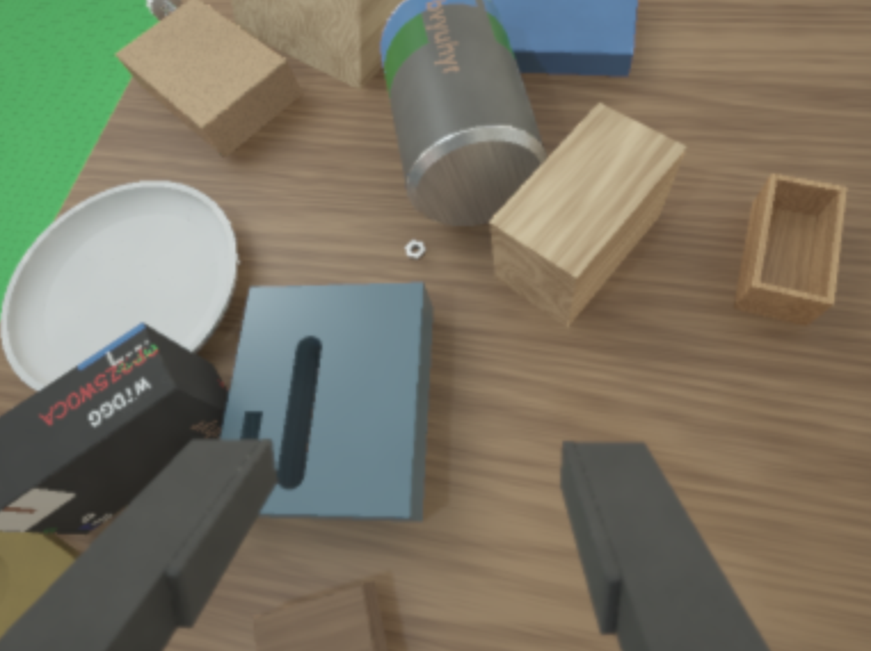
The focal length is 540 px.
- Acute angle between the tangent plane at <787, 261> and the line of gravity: 90°
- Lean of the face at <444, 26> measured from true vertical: 89°
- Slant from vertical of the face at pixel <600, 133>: 90°
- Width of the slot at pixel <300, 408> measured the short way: 1.3 centimeters
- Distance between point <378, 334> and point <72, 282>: 21.0 centimeters
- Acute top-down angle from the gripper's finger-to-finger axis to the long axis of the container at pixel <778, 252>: 71°
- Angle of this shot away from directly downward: 25°
